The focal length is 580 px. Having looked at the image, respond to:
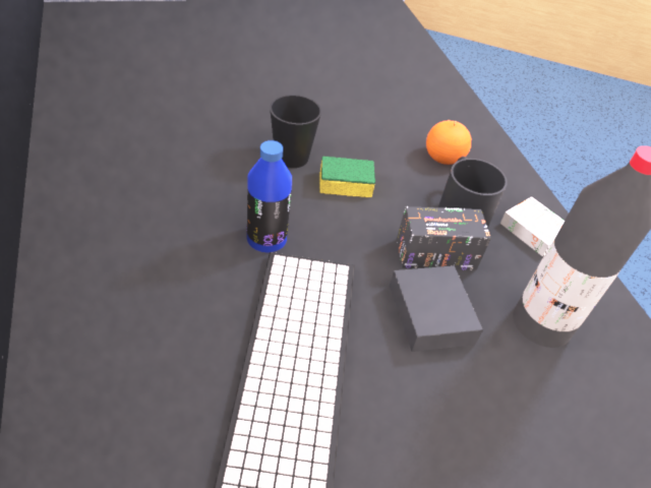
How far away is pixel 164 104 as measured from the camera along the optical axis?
1.129 m

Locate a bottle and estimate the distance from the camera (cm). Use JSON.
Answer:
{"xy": [587, 253], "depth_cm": 69.8}

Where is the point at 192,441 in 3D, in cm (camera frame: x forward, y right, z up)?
(67.7, -15.4, -23.0)

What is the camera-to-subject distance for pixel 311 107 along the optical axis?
39.94 inches

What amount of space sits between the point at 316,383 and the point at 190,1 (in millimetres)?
1098

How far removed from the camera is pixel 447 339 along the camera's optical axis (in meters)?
0.789

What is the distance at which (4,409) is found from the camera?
0.679m

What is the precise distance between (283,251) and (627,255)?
47.1cm

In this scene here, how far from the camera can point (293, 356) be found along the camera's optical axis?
0.753 m

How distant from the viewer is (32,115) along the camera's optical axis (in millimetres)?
1056

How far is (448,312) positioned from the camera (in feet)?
2.635

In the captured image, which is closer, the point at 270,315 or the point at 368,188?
the point at 270,315

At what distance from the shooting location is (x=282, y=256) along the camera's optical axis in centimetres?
86.8

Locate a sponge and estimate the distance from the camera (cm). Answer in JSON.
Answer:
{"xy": [347, 177], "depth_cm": 98.1}

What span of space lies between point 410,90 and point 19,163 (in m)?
0.777

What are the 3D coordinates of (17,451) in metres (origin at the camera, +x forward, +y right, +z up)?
(0.648, -0.342, -0.231)

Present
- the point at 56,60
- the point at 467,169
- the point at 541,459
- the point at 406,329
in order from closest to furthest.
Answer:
the point at 541,459, the point at 406,329, the point at 467,169, the point at 56,60

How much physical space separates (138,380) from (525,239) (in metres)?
0.640

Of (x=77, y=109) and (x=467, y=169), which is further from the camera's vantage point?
(x=77, y=109)

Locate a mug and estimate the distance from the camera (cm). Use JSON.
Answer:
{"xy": [476, 181], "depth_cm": 99.2}
